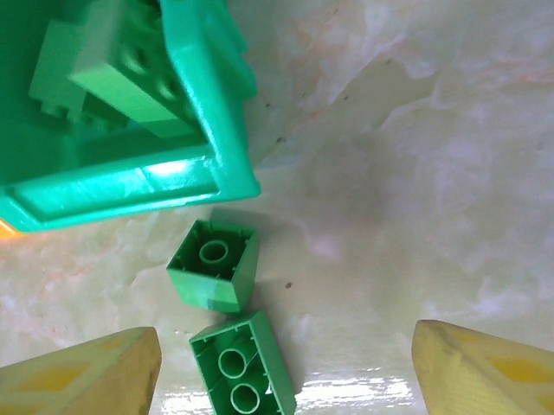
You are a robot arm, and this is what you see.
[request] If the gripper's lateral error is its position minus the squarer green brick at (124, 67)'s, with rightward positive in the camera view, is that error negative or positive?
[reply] Positive.
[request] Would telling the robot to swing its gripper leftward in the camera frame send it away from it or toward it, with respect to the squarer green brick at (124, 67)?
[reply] Toward it.
